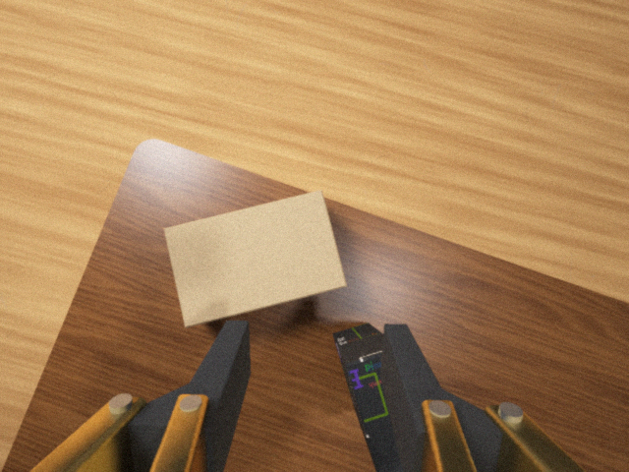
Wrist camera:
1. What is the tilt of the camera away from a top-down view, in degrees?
6 degrees
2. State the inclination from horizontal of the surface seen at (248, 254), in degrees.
0 degrees
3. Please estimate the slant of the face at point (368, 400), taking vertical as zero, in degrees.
90 degrees
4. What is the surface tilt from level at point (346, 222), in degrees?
0 degrees
